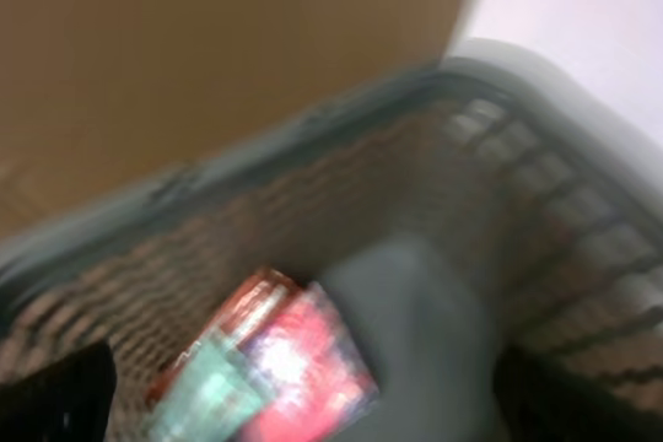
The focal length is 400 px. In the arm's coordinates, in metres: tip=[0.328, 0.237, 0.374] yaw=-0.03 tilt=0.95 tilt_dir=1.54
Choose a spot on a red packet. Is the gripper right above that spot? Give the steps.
Red packet: at (303, 355)
Where the gripper would land: (300, 418)
Gap right in the image ≈ 0.002 m
Gap up in the image ≈ 0.056 m
Image right, in the arm's axes = (cos(yaw), sin(yaw)) = (cos(-0.03), sin(-0.03)) = (1.000, -0.030)
Image up, in the arm's axes = (-sin(yaw), cos(yaw)) = (0.030, 1.000)
Move = gap right × image right + gap up × image up = 0.002 × (1.000, -0.030) + 0.056 × (0.030, 1.000) = (0.004, 0.056) m
Target = tip + move = (0.328, 0.237) + (0.004, 0.056) = (0.332, 0.293) m
Distance to move = √(0.004² + 0.056²) = 0.056 m
Lined up (within 0.02 m)? 0.056 ≥ 0.02, so no
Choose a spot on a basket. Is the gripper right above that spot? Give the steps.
Basket: at (415, 198)
Where the gripper would land: (300, 418)
Gap right in the image ≈ 0.119 m
Gap up in the image ≈ 0.208 m
Image right, in the arm's axes = (cos(yaw), sin(yaw)) = (cos(-0.03), sin(-0.03)) = (1.000, -0.030)
Image up, in the arm's axes = (-sin(yaw), cos(yaw)) = (0.030, 1.000)
Move = gap right × image right + gap up × image up = 0.119 × (1.000, -0.030) + 0.208 × (0.030, 1.000) = (0.125, 0.204) m
Target = tip + move = (0.328, 0.237) + (0.125, 0.204) = (0.453, 0.441) m
Distance to move = √(0.125² + 0.204²) = 0.239 m
Lined up (within 0.02 m)? 0.239 ≥ 0.02, so no
